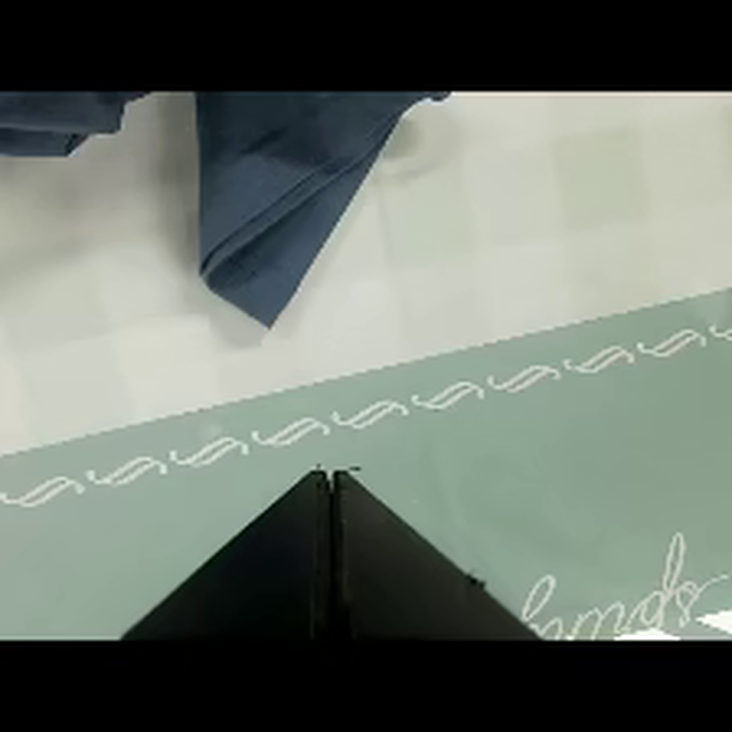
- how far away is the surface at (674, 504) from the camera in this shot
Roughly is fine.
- 365mm
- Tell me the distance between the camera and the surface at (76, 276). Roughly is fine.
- 315mm
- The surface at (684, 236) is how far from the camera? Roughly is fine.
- 350mm
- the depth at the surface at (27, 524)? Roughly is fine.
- 323mm
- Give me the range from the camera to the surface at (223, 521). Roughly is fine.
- 335mm
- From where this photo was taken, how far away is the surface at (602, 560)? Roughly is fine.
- 363mm
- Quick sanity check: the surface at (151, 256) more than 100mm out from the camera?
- yes
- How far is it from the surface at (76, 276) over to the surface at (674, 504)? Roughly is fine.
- 284mm
